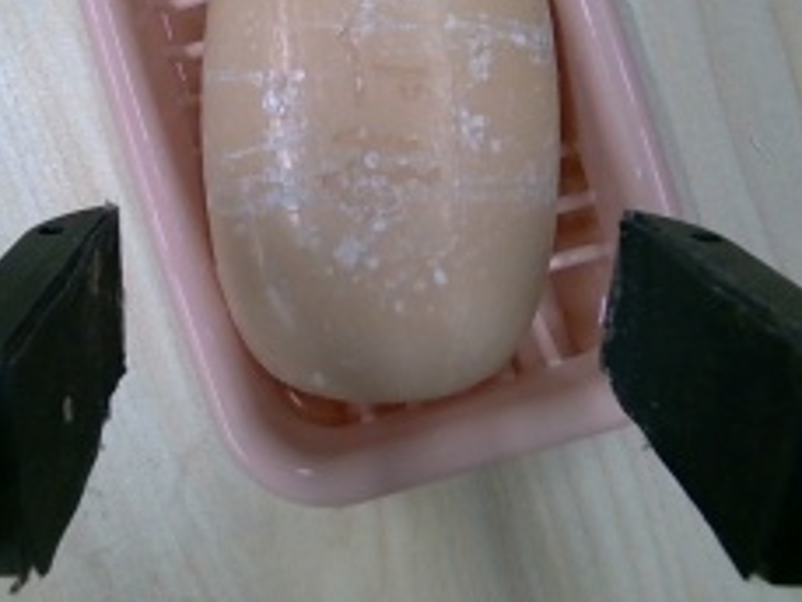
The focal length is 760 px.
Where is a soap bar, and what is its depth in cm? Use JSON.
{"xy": [379, 124], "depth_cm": 11.4}
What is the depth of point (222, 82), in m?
0.121
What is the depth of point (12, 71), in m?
0.165
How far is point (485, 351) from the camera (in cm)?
11.9
